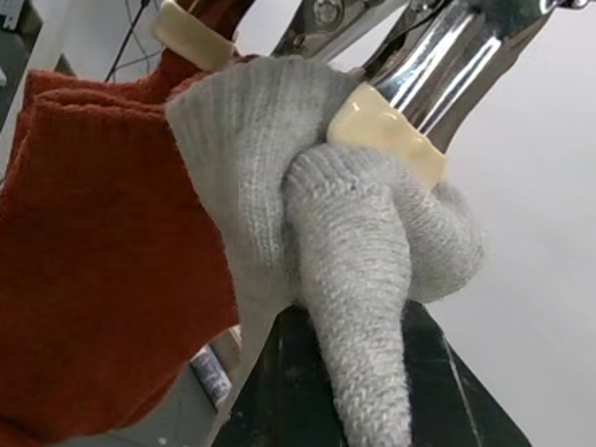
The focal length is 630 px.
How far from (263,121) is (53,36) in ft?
3.599

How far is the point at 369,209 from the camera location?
3.15 inches

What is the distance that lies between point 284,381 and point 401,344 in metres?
0.014

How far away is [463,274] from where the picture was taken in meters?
0.096

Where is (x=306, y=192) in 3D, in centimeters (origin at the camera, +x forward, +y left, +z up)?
(8.3, -0.1, 0.4)

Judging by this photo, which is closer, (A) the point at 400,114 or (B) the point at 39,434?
(A) the point at 400,114

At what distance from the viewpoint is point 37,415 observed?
207 millimetres

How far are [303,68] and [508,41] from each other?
0.119 feet

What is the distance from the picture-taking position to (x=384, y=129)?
97mm

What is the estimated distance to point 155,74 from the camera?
6.34 inches

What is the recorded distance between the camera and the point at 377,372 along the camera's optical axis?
0.066 meters

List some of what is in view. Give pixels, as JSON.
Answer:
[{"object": "red sock", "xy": [82, 285]}]

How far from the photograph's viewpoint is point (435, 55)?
0.341 feet

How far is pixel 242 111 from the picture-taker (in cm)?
9.2

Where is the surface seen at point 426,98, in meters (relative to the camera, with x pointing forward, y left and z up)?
(0.105, -0.021, 0.021)
